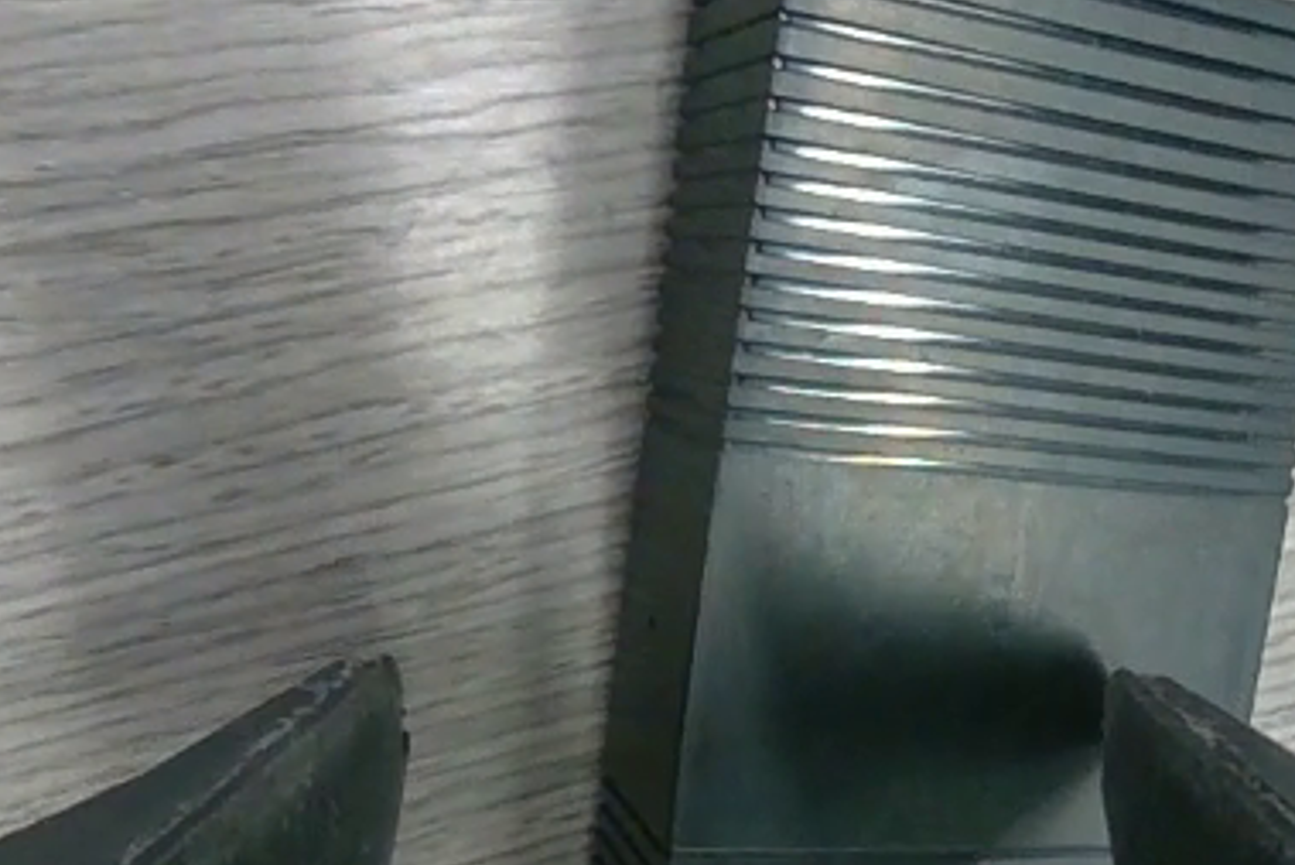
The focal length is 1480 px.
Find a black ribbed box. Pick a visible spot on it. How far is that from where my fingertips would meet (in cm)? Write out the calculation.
Where the fingertips would meet: at (747, 699), depth ≈ 14.9 cm
Black ribbed box: at (1019, 135), depth ≈ 13.4 cm
Forward = object depth − fingertip depth = 13.4 − 14.9 = -1.5 cm
Right of the fingertips ≈ 2.5 cm
Down from the fingertips ≈ -5.3 cm
Straight-line distance = √(forward² + right² + down²) = √((-1.5)² + 2.5² + (-5.3)²) = 6.0 cm
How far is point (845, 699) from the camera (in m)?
0.14
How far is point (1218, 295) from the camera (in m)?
0.15
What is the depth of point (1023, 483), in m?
0.14
